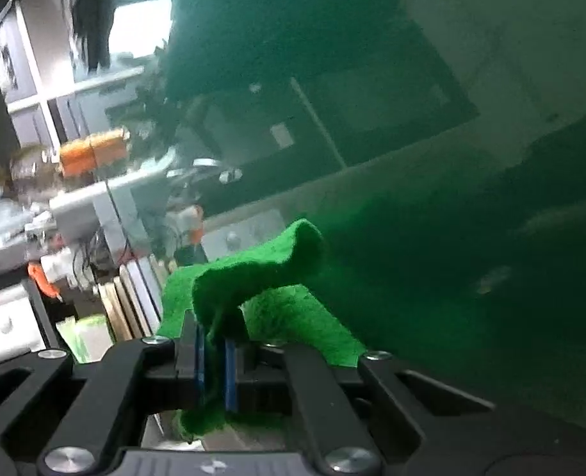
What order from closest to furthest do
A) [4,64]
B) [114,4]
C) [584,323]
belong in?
[584,323] → [114,4] → [4,64]

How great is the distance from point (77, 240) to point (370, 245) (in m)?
0.630

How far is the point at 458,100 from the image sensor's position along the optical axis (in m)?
0.093

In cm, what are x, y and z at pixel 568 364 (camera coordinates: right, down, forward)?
(6.0, 2.7, 8.8)

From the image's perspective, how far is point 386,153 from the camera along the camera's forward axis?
0.392 ft

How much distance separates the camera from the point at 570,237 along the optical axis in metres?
0.080

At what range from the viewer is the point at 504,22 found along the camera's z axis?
75 millimetres

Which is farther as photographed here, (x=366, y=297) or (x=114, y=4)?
(x=114, y=4)

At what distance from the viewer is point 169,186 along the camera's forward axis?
322mm

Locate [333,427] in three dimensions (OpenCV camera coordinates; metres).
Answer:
(0.007, 0.029, 0.068)

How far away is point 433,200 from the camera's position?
0.362 ft

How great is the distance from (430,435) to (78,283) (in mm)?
733

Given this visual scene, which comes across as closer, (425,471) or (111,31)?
(425,471)

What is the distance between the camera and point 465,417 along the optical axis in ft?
0.230

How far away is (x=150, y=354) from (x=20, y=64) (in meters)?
1.695

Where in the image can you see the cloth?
(259, 287)

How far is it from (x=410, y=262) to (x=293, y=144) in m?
0.059

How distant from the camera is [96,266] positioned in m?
0.680
